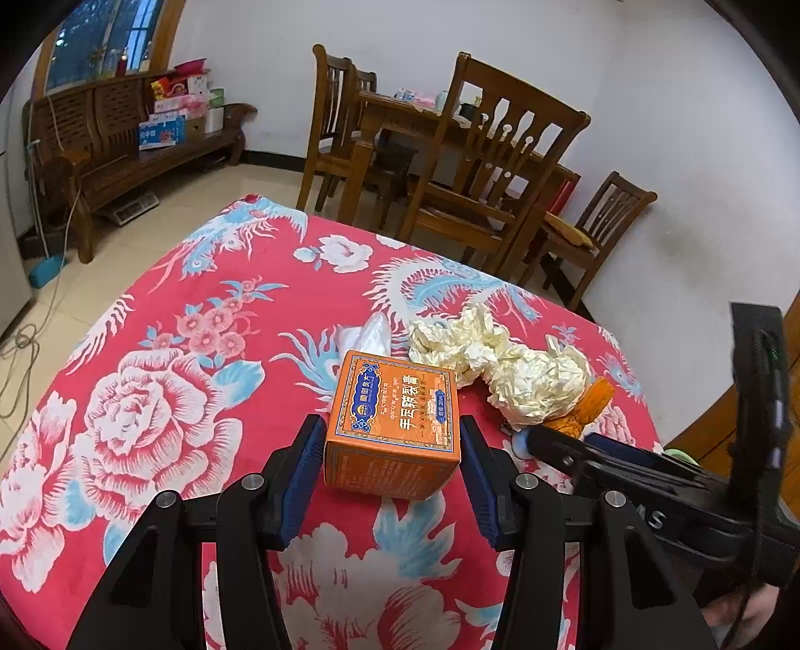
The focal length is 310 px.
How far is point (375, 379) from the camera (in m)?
0.118
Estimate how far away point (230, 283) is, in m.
0.229
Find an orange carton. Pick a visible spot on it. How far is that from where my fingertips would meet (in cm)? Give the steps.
Where the fingertips would meet: pixel (392, 422), depth: about 13.1 cm
Orange carton: pixel (393, 427), depth: about 10.4 cm
Ahead = object depth - fingertip depth = 10.4 - 13.1 = -2.7 cm
Right of the fingertips: about 0.0 cm
Down from the fingertips: about -0.5 cm
Total distance = sqrt(ahead^2 + right^2 + down^2) = sqrt((-2.7)^2 + 0.0^2 + (-0.5)^2) = 2.7 cm
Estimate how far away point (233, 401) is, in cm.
16.1
